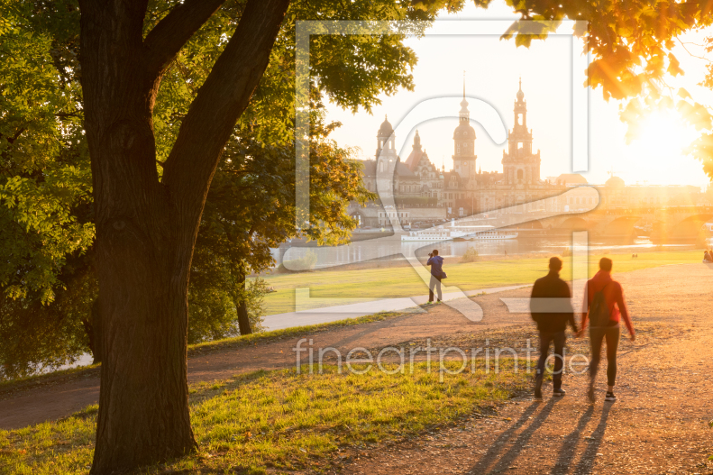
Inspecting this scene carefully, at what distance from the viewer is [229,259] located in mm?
21860

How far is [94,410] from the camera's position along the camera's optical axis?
11890mm

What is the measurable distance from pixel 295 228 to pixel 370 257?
5444 centimetres

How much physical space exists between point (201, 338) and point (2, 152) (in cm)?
1452

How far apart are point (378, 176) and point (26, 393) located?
10729 millimetres

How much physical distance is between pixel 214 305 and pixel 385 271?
4139 cm

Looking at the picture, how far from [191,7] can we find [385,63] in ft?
11.9

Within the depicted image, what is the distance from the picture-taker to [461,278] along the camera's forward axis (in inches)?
1708

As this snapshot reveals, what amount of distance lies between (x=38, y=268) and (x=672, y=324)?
1516 centimetres

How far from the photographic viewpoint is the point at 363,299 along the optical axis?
34332mm

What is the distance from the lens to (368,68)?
10.1m

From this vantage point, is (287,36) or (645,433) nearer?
(645,433)

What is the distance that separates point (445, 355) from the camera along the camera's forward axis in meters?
13.9

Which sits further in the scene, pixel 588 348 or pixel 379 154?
pixel 379 154

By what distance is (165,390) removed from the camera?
7.18m

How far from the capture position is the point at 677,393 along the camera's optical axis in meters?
9.59

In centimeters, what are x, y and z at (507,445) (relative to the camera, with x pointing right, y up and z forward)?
(175, -240, 760)

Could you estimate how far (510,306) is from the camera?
23.1m

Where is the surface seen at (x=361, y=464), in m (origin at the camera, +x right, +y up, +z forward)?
(0.08, -2.42, 7.24)

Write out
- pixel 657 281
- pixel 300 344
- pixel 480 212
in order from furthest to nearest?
pixel 480 212, pixel 657 281, pixel 300 344

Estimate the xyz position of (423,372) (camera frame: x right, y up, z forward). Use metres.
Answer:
(1.23, -2.43, 11.97)

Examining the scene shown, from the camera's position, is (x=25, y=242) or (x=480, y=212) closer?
(x=25, y=242)

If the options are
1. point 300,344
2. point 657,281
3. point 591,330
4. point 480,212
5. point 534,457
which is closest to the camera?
point 534,457
